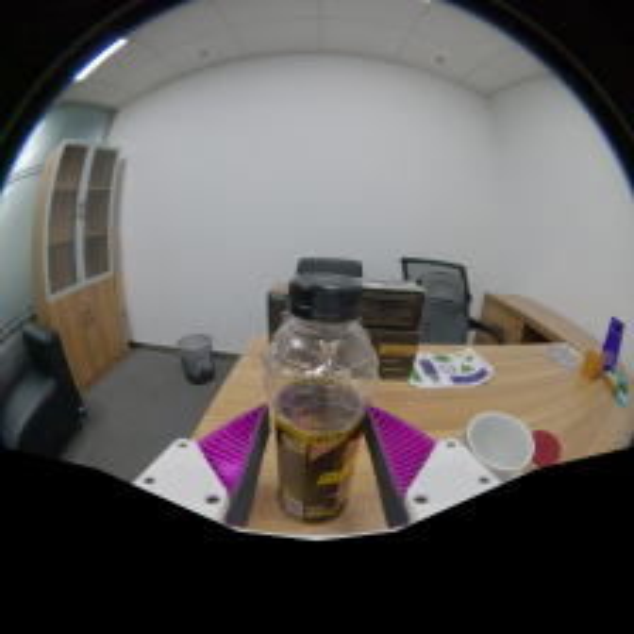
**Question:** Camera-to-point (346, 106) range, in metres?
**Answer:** 1.22

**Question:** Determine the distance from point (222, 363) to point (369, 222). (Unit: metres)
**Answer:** 1.50

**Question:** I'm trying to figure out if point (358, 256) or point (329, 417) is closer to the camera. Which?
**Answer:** point (329, 417)

